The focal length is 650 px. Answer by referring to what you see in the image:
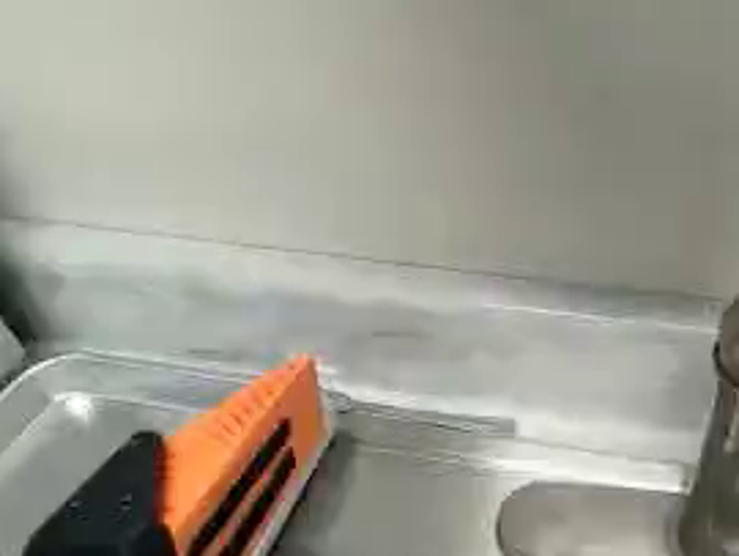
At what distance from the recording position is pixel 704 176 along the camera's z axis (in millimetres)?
305

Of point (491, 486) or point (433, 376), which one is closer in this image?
point (491, 486)

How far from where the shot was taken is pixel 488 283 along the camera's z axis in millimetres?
409

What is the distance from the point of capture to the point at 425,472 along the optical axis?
425mm

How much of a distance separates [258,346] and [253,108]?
6.81 inches

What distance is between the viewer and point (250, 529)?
16.4cm

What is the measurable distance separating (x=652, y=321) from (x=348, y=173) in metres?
0.202

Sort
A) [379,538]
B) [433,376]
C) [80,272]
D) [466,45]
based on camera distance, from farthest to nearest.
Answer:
[80,272] > [433,376] > [379,538] > [466,45]

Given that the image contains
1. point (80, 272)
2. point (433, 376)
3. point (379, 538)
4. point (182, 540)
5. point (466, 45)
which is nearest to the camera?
point (182, 540)

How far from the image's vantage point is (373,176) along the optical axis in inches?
15.67

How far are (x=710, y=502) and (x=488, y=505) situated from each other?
144mm

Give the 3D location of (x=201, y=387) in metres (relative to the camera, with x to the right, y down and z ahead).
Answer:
(-0.106, 0.072, 0.500)

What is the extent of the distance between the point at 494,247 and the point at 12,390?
1.123ft

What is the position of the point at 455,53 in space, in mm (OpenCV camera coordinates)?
(42, -113, 322)

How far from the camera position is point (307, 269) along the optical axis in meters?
0.459

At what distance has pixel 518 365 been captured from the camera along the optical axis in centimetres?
41.5

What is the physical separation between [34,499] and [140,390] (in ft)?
0.271

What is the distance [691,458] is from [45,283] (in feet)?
1.510

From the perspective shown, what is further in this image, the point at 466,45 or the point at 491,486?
the point at 491,486

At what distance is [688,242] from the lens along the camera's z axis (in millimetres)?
334

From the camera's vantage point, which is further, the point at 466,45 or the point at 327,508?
the point at 327,508

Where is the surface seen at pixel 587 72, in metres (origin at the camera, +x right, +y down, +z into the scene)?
(0.104, -0.101, 0.297)

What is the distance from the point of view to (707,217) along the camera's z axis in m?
0.319
